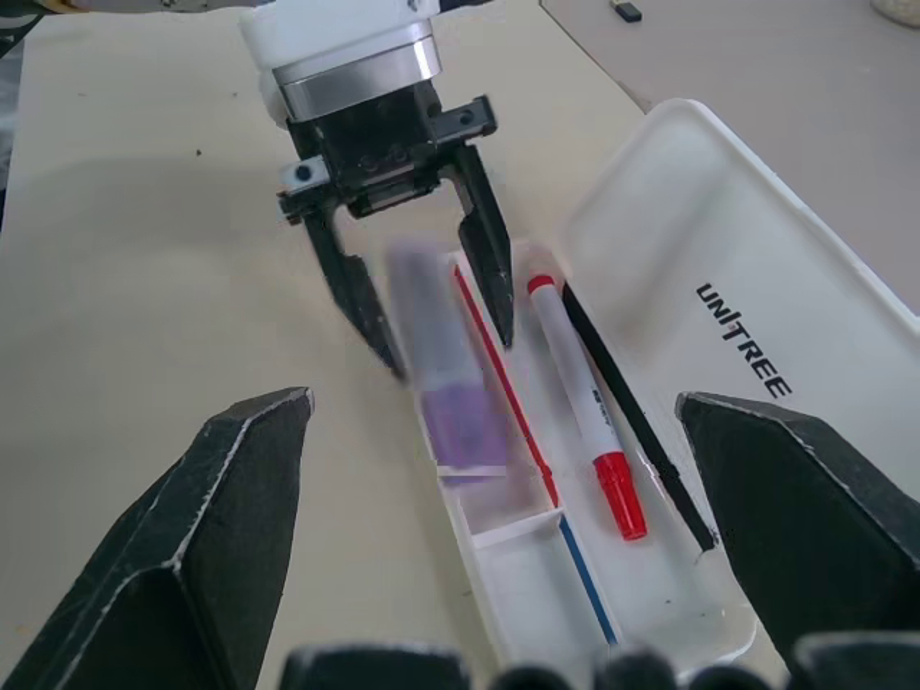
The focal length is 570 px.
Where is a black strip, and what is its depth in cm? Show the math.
Position in the image: (582, 324)
Opposite edges: (564, 288), (710, 547)
Span in pixels = √((710 - 564)² + (547 - 288)²) = 297 px
Physical span ≈ 12.7 cm
Distance from the camera = focal length · physical span / span in pixels = 570 · 12.7 / 297 = 24.4 cm
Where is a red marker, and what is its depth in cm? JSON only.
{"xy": [595, 424], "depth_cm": 23.1}
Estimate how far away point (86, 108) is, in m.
0.371
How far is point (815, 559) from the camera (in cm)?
6.9
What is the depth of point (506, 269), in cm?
23.1
